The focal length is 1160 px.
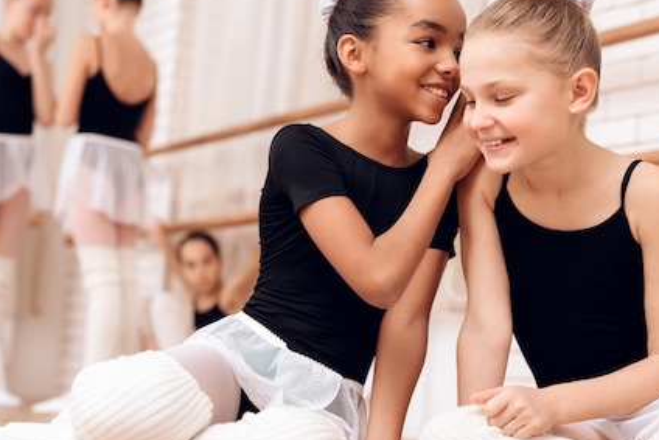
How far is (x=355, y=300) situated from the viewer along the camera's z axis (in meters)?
1.48

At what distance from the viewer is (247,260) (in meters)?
3.59

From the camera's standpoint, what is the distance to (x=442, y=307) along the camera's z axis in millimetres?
2889

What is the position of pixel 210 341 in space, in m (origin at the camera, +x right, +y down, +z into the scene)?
(-0.14, 0.15, 1.41)

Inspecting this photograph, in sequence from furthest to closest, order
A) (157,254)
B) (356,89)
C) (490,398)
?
(157,254) > (356,89) > (490,398)

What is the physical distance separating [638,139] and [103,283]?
1436mm

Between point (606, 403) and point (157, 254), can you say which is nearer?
point (606, 403)

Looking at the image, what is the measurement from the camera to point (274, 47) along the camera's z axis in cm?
364

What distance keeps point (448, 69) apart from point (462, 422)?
445mm

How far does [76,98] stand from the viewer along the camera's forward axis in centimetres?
308

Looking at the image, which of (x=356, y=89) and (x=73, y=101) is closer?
(x=356, y=89)

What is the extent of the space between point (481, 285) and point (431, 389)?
62.5 inches

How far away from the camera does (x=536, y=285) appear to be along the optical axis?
4.77 ft

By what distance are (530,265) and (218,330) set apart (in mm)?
400

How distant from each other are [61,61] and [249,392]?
11.5ft

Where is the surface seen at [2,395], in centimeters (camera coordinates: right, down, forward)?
(-96, 52, 340)

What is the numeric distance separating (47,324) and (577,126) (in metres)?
3.48

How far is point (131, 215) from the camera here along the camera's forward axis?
3141 millimetres

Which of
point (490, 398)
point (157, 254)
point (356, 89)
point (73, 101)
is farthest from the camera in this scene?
point (157, 254)

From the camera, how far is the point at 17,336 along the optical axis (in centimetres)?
450

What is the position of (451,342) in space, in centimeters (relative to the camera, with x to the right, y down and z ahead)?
(31, 31, 294)

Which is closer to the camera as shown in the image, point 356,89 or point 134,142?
point 356,89

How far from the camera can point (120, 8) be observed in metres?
3.15
